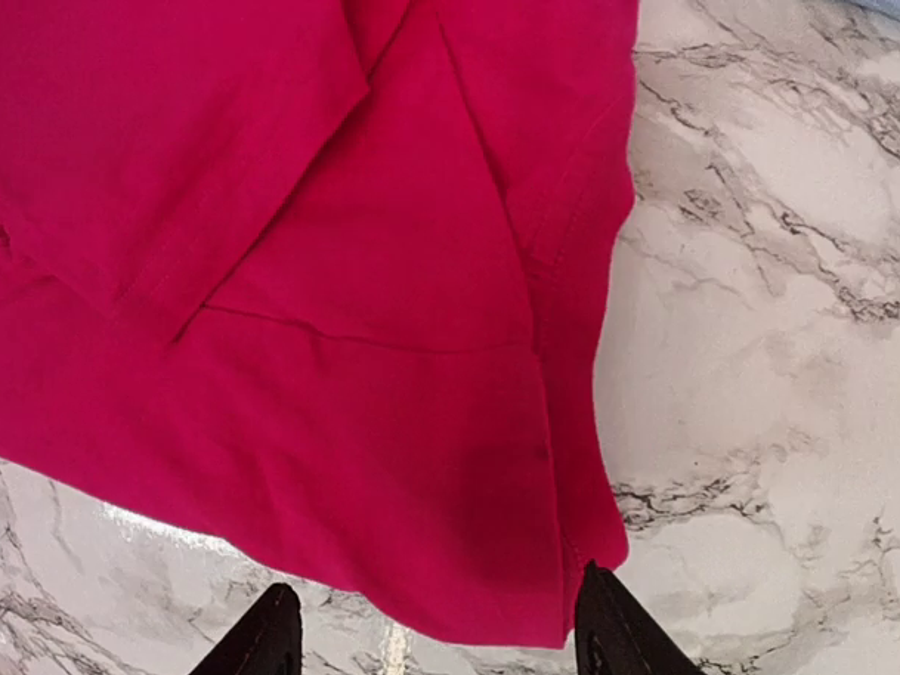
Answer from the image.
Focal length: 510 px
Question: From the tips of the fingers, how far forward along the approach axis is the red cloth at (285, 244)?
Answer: ~3.8 inches

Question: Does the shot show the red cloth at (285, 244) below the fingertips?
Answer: No

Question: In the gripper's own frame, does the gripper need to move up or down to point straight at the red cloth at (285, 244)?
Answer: Up

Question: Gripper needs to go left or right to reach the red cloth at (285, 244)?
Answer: Left

